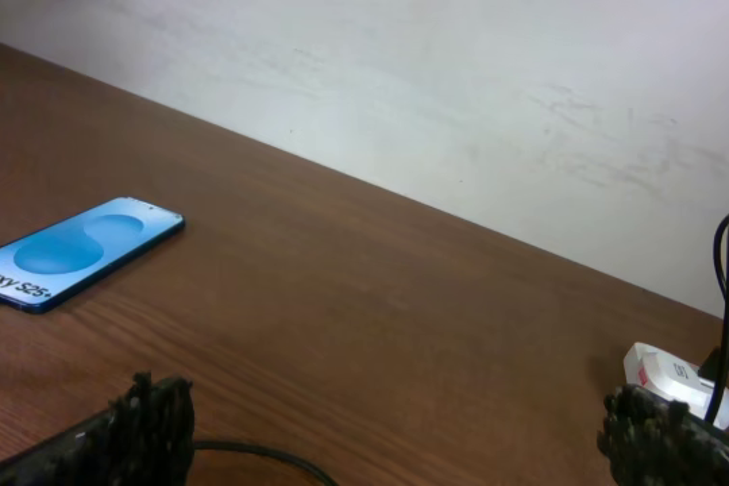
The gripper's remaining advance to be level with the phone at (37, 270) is eight inches.
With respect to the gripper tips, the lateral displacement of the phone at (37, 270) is eleven inches left.
